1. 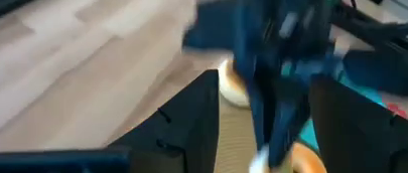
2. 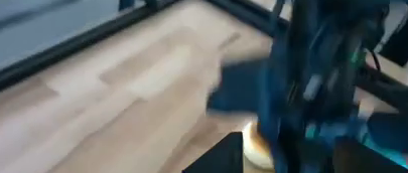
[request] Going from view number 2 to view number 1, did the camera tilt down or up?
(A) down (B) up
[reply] (A) down
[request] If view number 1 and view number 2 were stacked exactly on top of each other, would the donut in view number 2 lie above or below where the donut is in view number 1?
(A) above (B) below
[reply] (B) below
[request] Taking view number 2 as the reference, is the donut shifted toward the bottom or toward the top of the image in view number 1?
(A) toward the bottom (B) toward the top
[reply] (B) toward the top
